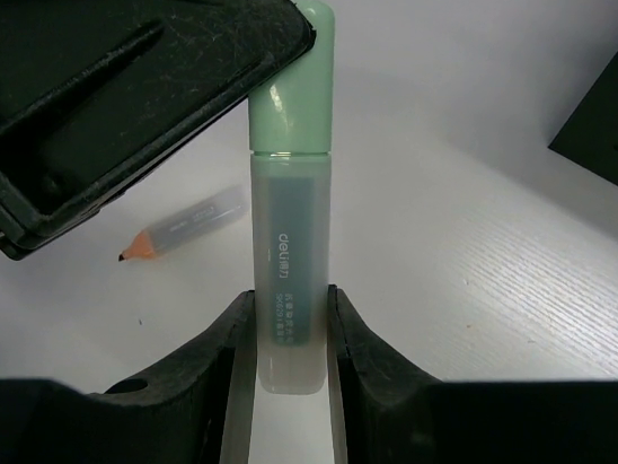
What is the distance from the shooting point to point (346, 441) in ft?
0.234

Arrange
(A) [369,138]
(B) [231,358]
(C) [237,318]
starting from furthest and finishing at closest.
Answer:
1. (A) [369,138]
2. (C) [237,318]
3. (B) [231,358]

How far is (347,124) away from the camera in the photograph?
0.327 m

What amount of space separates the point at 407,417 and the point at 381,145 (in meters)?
0.290

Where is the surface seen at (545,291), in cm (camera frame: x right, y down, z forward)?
(14.6, 3.7, 27.3)

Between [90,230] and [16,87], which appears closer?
[16,87]

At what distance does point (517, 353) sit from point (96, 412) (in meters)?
0.276

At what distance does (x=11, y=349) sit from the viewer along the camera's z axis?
1.093 ft

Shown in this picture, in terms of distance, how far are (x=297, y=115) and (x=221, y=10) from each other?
3.1cm

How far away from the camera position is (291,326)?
5.49 inches

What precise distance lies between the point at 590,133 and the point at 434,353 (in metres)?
0.158

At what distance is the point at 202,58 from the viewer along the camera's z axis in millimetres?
107

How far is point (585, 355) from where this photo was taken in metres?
0.260

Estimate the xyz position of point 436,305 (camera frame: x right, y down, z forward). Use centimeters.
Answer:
(8.2, 4.7, 28.3)

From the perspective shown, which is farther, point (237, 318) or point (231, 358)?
point (237, 318)

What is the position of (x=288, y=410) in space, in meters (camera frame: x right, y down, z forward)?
(-0.013, 0.115, 0.284)

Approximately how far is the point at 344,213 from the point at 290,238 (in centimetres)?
18.4

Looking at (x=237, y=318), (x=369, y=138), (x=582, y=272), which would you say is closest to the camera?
(x=237, y=318)

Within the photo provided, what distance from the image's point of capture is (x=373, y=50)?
1.111 feet

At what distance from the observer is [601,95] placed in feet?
0.744

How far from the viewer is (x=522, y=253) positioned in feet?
0.923

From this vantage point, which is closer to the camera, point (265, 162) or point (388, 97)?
point (265, 162)

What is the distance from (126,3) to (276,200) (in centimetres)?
6.0
